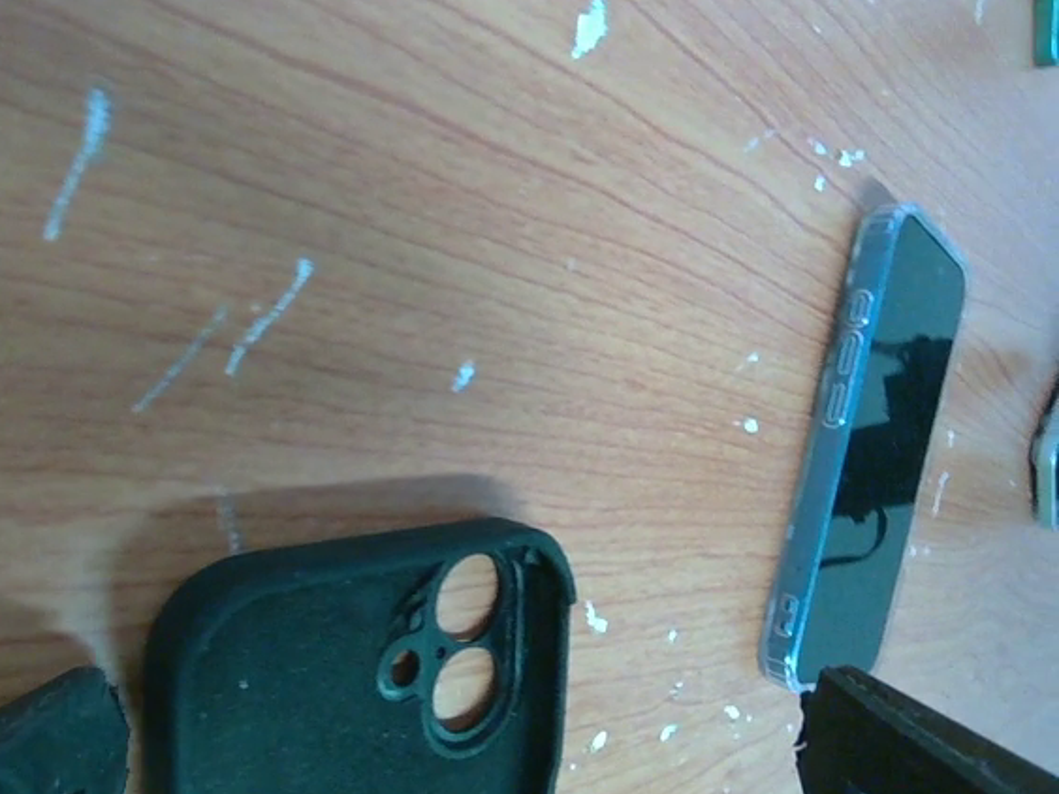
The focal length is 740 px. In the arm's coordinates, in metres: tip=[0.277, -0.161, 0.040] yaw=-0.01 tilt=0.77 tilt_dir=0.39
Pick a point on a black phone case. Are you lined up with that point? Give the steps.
Black phone case: pixel (300, 772)
Spot straight below the gripper: (345, 647)
Offset right in the picture: about -0.009 m
Offset up in the picture: about -0.018 m
Picture right, in the arm's axes = (cos(yaw), sin(yaw)) = (cos(-0.01), sin(-0.01)) = (1.000, -0.010)
Picture up, in the arm's axes = (-sin(yaw), cos(yaw)) = (0.010, 1.000)
Move = offset right * picture right + offset up * picture up = -0.009 * (1.000, -0.010) + (-0.018) * (0.010, 1.000) = (-0.009, -0.018) m
Target = tip + move = (0.277, -0.161) + (-0.009, -0.018) = (0.268, -0.179) m
Distance to move = sqrt((-0.009)^2 + (-0.018)^2) = 0.02012 m
Lined up (within 0.02 m)? 0.02012 >= 0.02, so no
